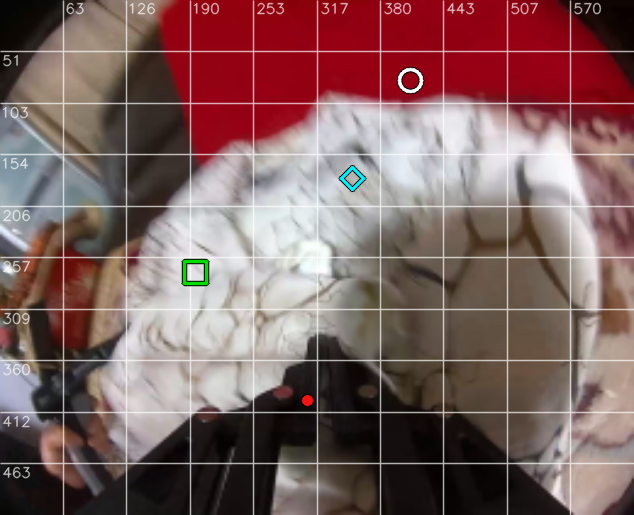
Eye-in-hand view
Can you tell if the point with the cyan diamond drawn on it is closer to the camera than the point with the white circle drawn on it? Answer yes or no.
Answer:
Yes.
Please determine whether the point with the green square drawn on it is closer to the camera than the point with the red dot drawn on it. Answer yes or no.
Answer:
No.
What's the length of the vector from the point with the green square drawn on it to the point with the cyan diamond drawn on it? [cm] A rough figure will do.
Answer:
16cm.
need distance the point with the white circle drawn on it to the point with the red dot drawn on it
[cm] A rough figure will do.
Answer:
32cm.
